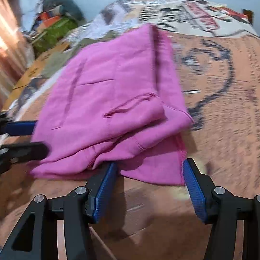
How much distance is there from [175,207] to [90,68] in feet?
0.57

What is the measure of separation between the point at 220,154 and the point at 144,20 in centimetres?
54.2

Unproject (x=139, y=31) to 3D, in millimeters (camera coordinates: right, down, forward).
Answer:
(8, -132, 168)

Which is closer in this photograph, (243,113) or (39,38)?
(243,113)

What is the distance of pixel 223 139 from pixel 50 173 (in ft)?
0.58

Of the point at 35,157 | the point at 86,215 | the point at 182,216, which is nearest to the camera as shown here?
the point at 86,215

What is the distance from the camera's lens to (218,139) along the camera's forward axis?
0.448 ft

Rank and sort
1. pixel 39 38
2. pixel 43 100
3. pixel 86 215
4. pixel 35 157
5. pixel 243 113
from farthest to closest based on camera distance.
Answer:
pixel 39 38, pixel 43 100, pixel 243 113, pixel 35 157, pixel 86 215

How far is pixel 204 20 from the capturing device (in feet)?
0.97

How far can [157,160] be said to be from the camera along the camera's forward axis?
0.11m

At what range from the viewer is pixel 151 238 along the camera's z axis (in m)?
0.08

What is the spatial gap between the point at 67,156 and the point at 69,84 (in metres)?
0.09

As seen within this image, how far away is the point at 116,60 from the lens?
16.1cm

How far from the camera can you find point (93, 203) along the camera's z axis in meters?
0.07

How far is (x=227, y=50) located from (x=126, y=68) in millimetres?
203

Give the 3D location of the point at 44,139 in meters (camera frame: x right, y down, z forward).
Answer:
(-0.089, 0.010, 0.134)

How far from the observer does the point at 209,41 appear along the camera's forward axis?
22.4 cm

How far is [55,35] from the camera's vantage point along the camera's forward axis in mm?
1187

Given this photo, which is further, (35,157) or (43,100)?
(43,100)

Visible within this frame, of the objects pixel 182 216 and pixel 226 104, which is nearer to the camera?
pixel 182 216

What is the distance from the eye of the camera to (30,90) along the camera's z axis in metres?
0.42

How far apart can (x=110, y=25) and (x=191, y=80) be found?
541mm

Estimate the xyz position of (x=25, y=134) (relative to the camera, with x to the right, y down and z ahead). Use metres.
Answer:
(-0.132, 0.006, 0.150)
